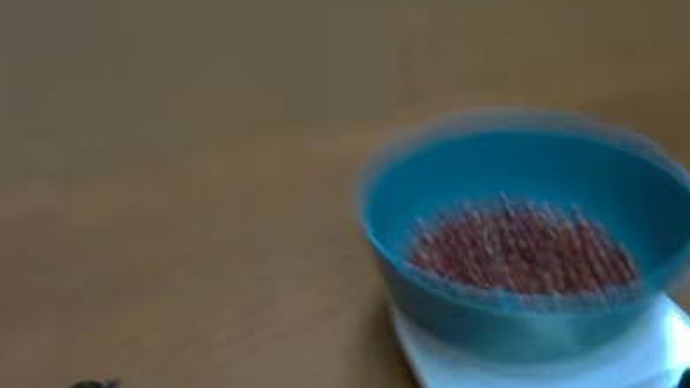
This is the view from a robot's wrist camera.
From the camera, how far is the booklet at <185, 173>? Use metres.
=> I can't see the booklet here.
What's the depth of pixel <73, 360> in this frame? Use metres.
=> 0.365m.
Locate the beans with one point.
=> <517, 244>
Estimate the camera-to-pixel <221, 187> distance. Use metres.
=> 0.535m.
